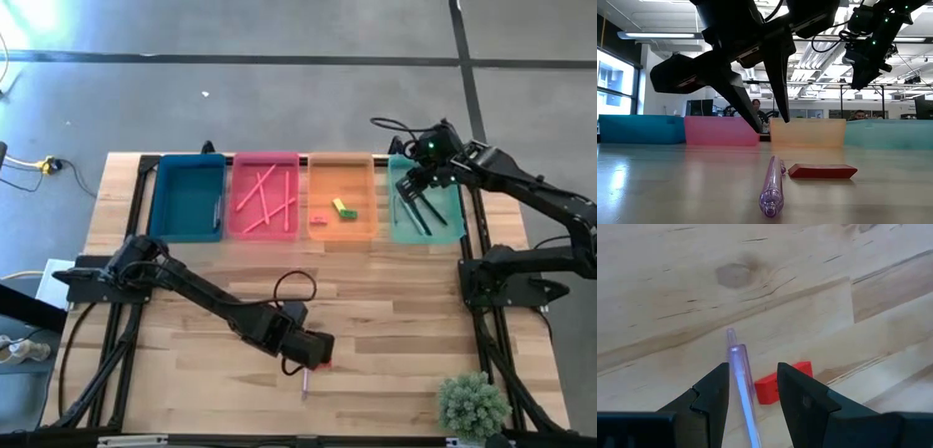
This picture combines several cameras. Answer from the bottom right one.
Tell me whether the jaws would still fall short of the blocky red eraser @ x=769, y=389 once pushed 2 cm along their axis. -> yes
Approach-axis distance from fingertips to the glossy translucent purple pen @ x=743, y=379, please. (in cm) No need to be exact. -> 3
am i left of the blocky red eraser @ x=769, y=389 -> yes
